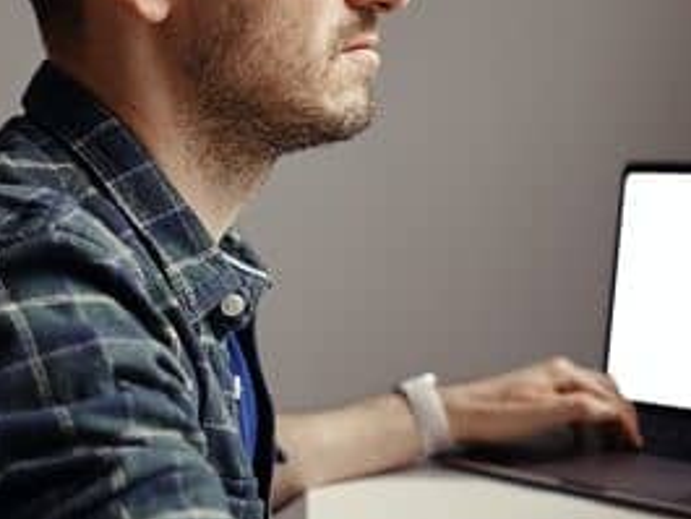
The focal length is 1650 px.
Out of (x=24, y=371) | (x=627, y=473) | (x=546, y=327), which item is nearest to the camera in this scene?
(x=24, y=371)

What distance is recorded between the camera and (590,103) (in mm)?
2400

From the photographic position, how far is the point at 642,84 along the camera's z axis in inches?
94.4

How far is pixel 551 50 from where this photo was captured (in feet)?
7.85

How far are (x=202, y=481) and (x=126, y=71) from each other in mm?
377

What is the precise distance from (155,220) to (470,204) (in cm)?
149

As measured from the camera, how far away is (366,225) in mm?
2412

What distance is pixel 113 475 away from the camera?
67cm

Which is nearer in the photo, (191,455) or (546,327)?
(191,455)

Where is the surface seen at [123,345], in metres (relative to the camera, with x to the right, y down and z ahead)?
(-0.10, 0.04, 0.72)

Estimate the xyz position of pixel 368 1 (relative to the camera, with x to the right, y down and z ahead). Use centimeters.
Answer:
(2, -16, 105)

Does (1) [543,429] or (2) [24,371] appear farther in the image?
(1) [543,429]

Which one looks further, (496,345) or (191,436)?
(496,345)

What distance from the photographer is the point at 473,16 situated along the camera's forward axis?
7.81 feet

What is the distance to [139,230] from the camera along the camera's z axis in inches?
36.3

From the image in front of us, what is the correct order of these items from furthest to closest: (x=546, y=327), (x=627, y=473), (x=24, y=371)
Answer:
(x=546, y=327) → (x=627, y=473) → (x=24, y=371)

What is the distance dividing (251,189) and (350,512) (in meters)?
0.30

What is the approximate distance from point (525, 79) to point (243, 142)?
4.65 ft

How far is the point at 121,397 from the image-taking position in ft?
2.30

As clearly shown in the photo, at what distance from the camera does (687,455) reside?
1.34 metres

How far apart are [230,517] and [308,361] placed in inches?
67.8

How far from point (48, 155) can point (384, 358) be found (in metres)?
1.53

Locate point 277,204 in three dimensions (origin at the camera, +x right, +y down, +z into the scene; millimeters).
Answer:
(-98, -79, 2402)
